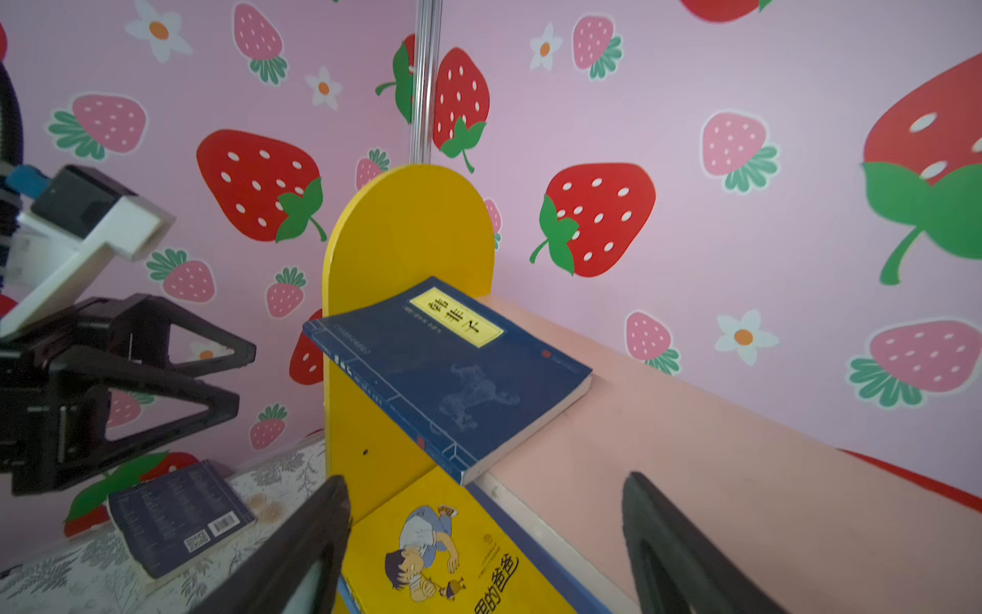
- Cropping away the lower part of the picture bit by bit, which of the yellow cartoon book at (431,557) or the navy book at (468,382) is the last to remain?
- The navy book.
- If a scanner read this picture from top to bottom, which of the navy book at (468,382) or the yellow cartoon book at (431,557) would get scanned first?
- The navy book.
- Is the claim 'the yellow cartoon book at (431,557) is nearer the camera than the navy book at (468,382)' false?
- Yes.
